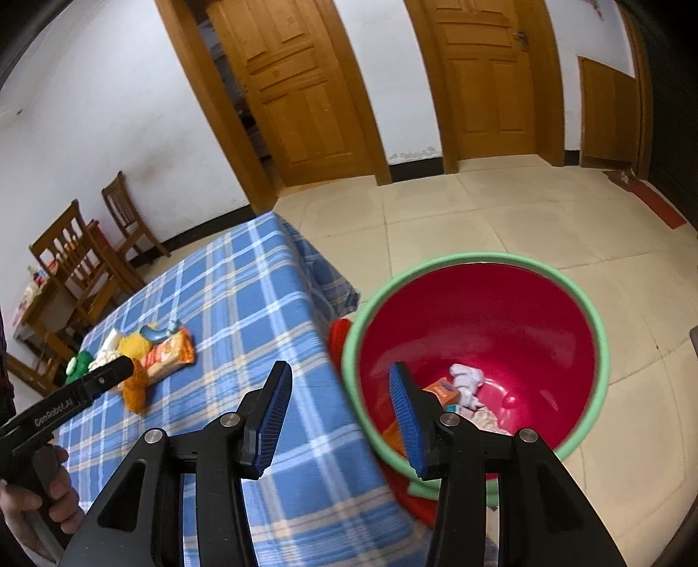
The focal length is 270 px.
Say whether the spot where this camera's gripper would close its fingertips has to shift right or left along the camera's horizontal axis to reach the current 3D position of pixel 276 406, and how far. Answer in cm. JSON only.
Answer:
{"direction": "left", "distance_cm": 2.5}

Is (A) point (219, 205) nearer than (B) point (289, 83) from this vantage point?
No

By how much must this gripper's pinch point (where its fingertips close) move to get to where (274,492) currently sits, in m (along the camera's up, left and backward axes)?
(-0.093, 0.047, -0.013)

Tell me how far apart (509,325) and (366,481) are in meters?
0.276

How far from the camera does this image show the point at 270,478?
0.151 meters

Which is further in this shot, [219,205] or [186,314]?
[219,205]

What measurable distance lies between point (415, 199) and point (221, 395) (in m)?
1.436

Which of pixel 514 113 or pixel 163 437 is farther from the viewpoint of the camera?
pixel 514 113

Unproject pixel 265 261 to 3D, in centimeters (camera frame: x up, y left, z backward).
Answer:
(4.7, 10.0, -33.6)

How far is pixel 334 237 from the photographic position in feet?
4.423

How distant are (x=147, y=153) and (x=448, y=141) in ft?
6.868

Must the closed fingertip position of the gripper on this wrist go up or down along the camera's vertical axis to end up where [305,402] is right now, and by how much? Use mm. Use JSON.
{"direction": "down", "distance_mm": 40}

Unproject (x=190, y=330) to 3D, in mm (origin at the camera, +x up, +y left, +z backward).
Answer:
(-39, 183, -288)

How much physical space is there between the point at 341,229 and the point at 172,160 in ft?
4.464

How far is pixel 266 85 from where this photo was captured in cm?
140.1

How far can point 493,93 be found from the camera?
3.953 feet

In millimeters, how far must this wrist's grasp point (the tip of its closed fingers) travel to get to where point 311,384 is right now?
75

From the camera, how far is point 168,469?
5.4 cm

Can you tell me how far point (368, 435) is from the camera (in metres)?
0.189

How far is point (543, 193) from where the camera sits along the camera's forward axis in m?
1.126

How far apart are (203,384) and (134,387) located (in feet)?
0.288

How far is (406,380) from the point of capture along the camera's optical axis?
0.100 m

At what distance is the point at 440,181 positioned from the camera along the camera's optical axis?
145.2 centimetres

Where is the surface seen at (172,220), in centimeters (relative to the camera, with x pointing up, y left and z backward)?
(65.1, 140.4, -184.4)

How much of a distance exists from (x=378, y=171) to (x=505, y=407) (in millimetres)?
1552

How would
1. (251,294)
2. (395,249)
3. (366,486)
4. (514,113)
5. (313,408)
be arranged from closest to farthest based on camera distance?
(366,486), (313,408), (251,294), (395,249), (514,113)

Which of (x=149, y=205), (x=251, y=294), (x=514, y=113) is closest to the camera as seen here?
(x=251, y=294)
